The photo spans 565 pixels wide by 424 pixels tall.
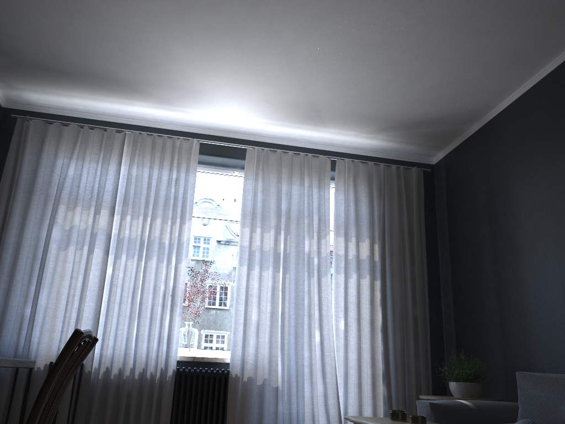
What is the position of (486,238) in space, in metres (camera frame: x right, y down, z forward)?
(1.76, 0.16, 4.22)

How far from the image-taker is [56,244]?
408 cm

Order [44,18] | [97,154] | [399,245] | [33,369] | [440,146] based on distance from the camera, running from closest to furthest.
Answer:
[44,18] → [33,369] → [97,154] → [399,245] → [440,146]

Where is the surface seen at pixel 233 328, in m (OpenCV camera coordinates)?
(-0.42, 0.92, 4.16)

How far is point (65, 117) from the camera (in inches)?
180

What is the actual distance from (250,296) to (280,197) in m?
0.97

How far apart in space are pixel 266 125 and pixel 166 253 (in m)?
1.55

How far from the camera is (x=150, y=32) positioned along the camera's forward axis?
3.49 meters

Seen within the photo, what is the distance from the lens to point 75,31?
138 inches

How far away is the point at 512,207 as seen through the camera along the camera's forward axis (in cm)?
392

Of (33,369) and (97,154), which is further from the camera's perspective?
(97,154)

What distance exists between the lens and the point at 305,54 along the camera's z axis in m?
3.65

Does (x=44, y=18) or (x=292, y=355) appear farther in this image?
(x=292, y=355)

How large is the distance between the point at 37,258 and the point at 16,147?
3.25 feet

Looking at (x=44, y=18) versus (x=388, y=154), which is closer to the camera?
(x=44, y=18)

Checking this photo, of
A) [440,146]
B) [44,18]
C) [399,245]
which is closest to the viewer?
[44,18]

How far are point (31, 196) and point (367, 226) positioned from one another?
3.02 metres

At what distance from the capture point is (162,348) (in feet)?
13.0

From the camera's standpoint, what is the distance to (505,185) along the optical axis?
4.04m

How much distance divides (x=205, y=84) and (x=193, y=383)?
246 cm

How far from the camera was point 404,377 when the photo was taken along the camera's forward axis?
4.30m

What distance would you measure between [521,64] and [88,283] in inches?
149

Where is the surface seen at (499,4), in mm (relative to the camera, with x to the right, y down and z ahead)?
(1375, -1362, 3099)
